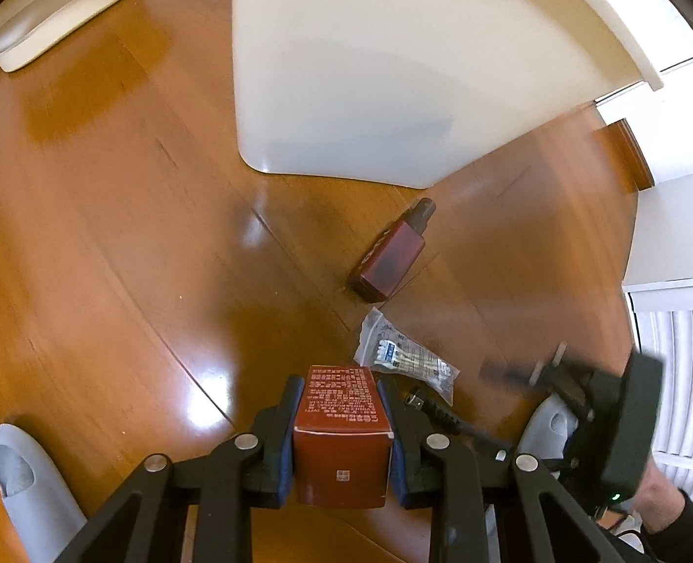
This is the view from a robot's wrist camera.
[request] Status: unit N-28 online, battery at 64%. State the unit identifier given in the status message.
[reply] N-28
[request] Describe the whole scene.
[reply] A black gripper holds a reddish-brown box with pale printed text above a shiny wooden floor. A dark red bottle and a clear plastic packet lie on the floor nearby, below a large smooth white object. Grey footwear shows at both sides, and part of a person's hand and another black device are at the lower right.
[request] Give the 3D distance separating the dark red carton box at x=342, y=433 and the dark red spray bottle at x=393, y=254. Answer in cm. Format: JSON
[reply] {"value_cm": 16.8}
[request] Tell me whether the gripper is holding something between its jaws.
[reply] Yes
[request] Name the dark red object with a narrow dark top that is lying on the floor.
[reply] A small bottle
